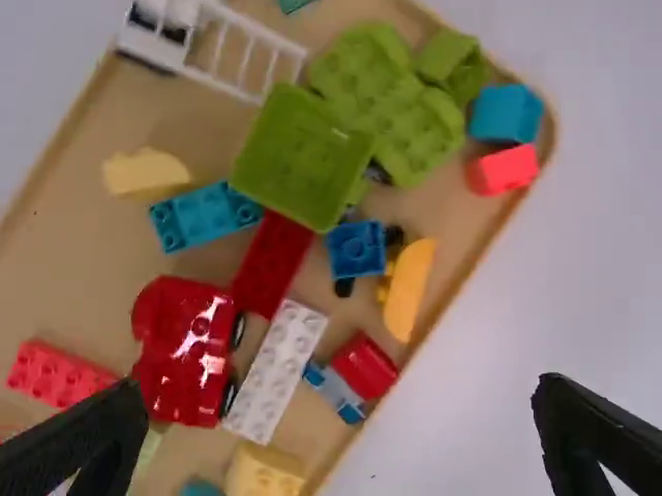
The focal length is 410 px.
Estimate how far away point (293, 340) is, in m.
0.259
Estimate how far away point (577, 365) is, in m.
0.280
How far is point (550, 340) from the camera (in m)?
0.278
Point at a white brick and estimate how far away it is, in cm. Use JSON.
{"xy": [275, 371], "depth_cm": 26.1}
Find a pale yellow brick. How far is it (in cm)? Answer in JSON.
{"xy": [265, 473], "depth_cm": 26.0}
